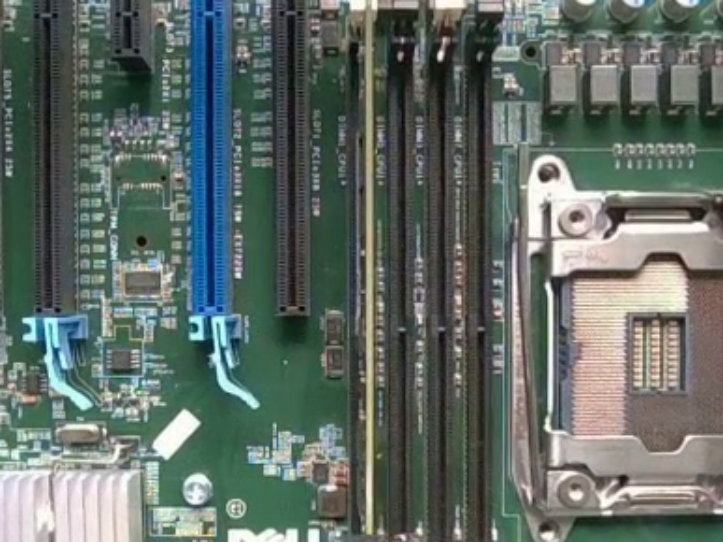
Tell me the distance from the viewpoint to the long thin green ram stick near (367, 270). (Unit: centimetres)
I'd estimate 18.8cm.
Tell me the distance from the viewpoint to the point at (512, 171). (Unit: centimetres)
I'd estimate 19.7cm.
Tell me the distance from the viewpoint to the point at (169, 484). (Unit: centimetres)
I'd estimate 18.9cm.
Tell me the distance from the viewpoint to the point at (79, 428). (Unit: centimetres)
I'd estimate 18.6cm.
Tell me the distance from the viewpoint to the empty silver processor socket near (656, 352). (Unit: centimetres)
I'd estimate 19.4cm.
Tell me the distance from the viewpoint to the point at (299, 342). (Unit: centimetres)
I'd estimate 19.2cm.
